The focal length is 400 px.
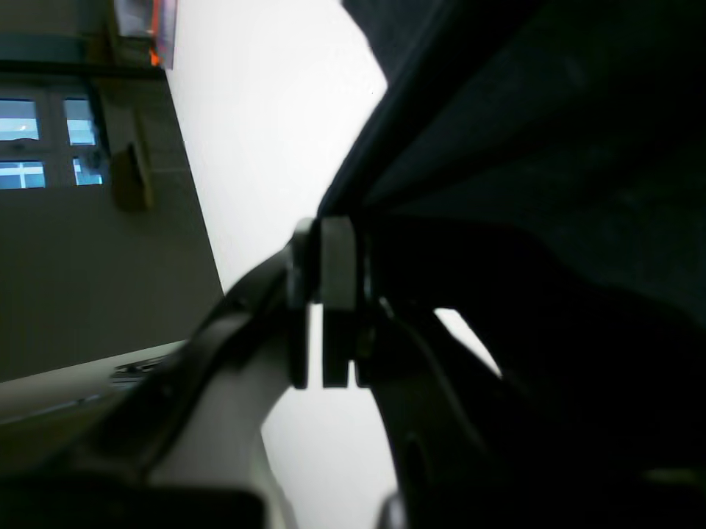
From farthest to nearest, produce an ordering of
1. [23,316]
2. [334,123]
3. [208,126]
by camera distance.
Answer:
[23,316]
[208,126]
[334,123]

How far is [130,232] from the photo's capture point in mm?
1780

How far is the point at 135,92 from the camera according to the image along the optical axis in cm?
196.3

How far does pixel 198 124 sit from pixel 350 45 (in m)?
0.382

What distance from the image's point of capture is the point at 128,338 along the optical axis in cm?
164.6

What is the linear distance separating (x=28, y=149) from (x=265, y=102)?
252.8 cm

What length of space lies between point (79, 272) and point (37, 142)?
1.026 metres

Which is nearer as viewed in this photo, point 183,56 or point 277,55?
point 277,55

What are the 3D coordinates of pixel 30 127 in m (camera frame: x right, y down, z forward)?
(-1.809, -0.769, 2.139)

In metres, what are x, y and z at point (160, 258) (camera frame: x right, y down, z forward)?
(-0.882, -0.028, 1.784)

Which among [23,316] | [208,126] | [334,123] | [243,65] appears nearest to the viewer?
[334,123]

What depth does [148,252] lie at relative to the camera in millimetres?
1775

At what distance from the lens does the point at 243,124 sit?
0.359m

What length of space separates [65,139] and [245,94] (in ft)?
8.031

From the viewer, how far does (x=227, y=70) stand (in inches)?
14.60

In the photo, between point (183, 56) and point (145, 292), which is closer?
point (183, 56)

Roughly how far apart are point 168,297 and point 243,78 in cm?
161.4

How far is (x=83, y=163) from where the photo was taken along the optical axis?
2145 mm

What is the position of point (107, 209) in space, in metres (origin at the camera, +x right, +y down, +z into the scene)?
(-1.135, -0.256, 1.783)

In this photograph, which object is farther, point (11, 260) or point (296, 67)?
point (11, 260)

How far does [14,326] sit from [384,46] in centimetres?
194.9

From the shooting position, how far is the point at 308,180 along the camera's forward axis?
0.853 feet

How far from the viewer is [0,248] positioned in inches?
62.60
